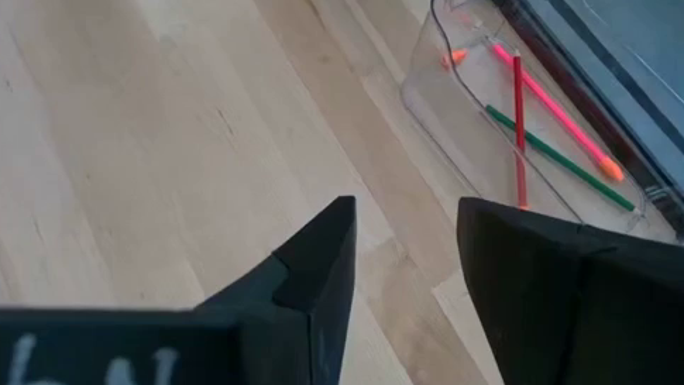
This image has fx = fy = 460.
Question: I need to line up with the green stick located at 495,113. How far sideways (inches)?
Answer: 4.4 inches right, more or less.

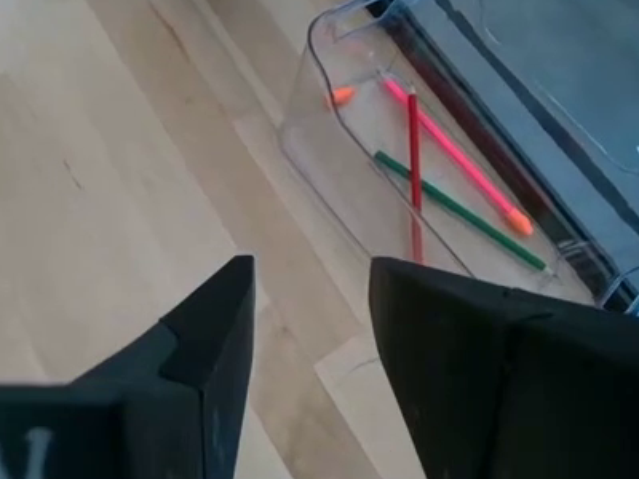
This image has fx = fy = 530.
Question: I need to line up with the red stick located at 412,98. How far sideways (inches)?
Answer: 4.6 inches right, more or less.

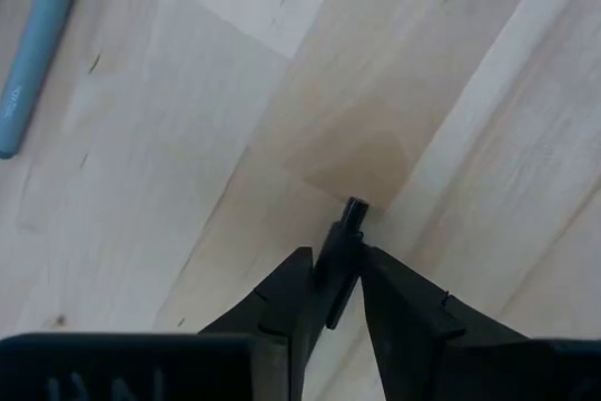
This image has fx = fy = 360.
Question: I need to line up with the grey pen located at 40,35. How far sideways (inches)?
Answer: 3.5 inches left, more or less.

